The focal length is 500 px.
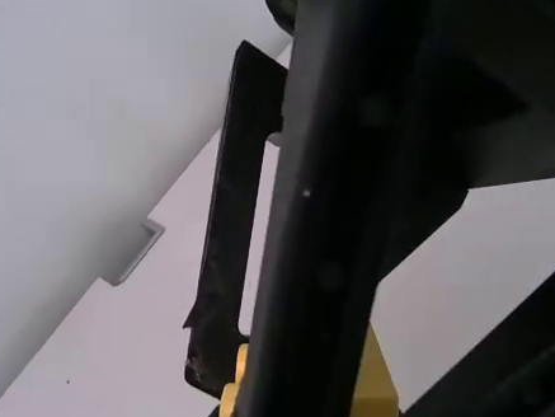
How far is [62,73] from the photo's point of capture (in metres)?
0.395

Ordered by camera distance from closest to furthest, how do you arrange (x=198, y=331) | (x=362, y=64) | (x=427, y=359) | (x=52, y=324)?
(x=362, y=64) < (x=198, y=331) < (x=427, y=359) < (x=52, y=324)

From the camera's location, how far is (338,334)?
0.141ft

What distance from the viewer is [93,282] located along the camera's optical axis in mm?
460

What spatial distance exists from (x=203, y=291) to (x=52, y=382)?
1.137 feet

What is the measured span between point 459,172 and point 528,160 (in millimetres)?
22

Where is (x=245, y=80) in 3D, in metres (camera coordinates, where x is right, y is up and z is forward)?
(-0.007, 0.027, 0.110)

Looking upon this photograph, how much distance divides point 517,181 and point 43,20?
1.219 ft

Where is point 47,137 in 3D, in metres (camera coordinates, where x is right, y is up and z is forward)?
(-0.179, 0.054, 0.399)

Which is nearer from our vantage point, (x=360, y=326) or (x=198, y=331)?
(x=360, y=326)

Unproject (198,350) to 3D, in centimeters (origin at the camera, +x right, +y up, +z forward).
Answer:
(-1.6, -2.9, 10.1)

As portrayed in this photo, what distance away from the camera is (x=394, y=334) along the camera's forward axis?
0.971 feet

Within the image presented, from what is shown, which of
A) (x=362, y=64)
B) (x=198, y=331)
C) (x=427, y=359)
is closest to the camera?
(x=362, y=64)

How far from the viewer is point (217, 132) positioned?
491 millimetres

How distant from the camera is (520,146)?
9.5 centimetres

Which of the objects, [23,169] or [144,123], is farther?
[144,123]

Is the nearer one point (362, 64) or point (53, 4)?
point (362, 64)

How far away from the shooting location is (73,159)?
41.9 centimetres

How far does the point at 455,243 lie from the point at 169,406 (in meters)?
0.219

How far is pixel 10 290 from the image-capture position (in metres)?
0.408

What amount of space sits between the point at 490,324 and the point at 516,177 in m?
0.198

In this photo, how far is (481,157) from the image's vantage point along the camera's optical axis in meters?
0.106

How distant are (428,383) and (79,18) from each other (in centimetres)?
36.0
